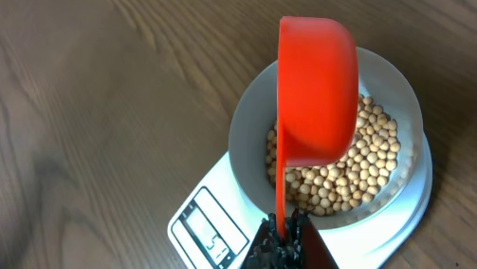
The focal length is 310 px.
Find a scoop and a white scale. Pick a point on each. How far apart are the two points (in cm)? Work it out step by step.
Scoop: at (317, 75), depth ≈ 10.4 cm
White scale: at (216, 220), depth ≈ 26.3 cm
Difference in the image plane ≈ 11.5 cm
Depth difference = 26.3 − 10.4 = 15.9 cm
Total distance = √(difference in the image plane² + depth difference²) = √(11.5² + 15.9²) = 19.6 cm
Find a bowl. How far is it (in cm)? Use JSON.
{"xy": [382, 82], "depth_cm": 19.6}
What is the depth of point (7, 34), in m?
0.55
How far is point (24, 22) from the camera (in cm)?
54.0
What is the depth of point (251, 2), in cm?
35.4
